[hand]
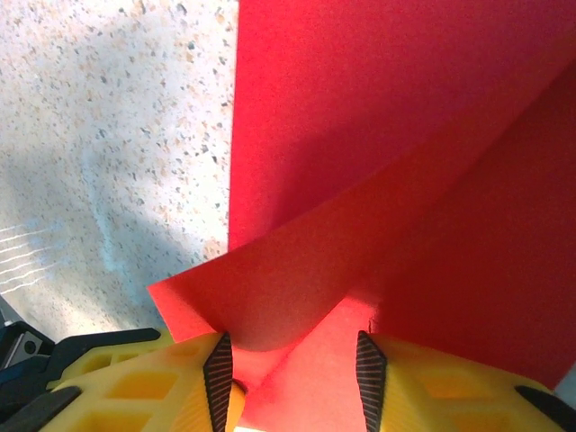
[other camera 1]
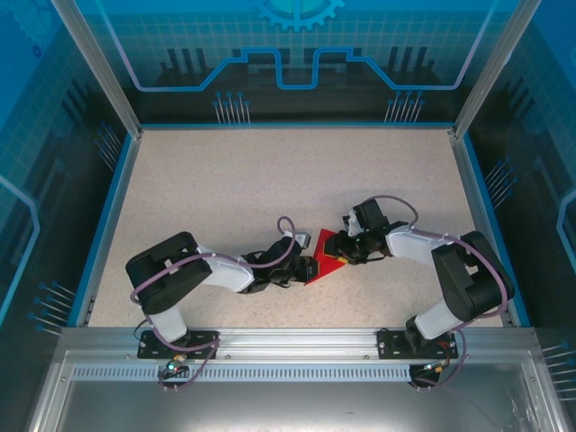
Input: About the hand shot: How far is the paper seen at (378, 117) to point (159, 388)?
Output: 0.074 meters
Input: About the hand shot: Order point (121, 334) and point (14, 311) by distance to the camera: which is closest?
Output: Point (121, 334)
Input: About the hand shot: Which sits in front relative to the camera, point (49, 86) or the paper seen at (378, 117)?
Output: The paper seen at (378, 117)
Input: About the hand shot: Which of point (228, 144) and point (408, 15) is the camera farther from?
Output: Point (228, 144)
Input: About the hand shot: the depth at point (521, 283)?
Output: 0.070 meters
